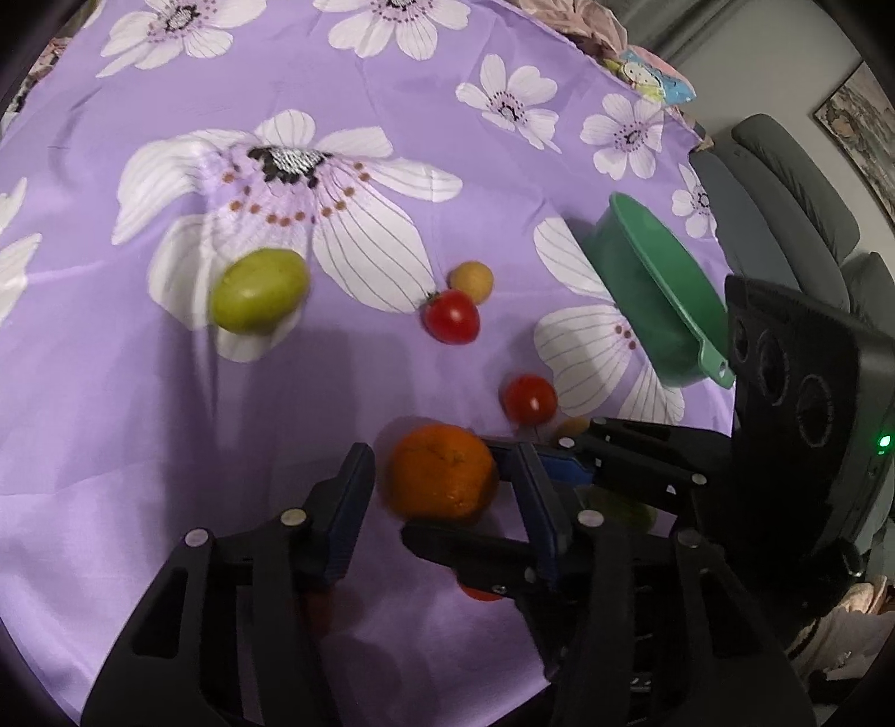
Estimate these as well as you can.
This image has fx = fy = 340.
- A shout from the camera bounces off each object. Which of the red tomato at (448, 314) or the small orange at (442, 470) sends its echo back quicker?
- The small orange
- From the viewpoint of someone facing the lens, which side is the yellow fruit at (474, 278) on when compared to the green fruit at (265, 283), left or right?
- Left
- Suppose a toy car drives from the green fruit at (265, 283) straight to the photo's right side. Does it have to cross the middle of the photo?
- Yes
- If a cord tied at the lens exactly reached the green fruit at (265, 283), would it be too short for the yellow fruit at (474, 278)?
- Yes
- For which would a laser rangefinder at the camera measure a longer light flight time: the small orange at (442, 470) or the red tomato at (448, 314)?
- The red tomato
